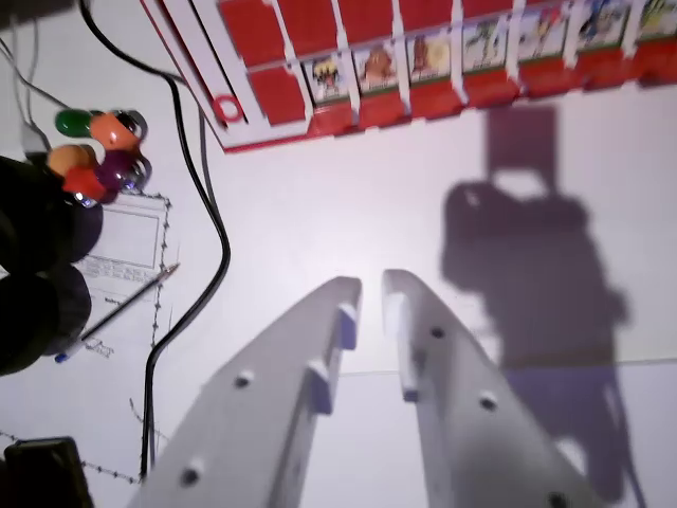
Input: what is distance of the spot at (433, 173) to the camera
Give it in centimetres. A rough figure will do.
Output: About 25 cm.
Input: what is distance of the spot at (54, 456) to the camera
Give it in centimetres. A rough figure will do.
Output: About 31 cm.
Input: what is distance of the spot at (376, 341) to the camera
Give it in centimetres. A rough figure will do.
Output: About 26 cm.
Input: what is distance of the spot at (174, 196) to the camera
Give it in centimetres. A rough figure will do.
Output: About 28 cm.
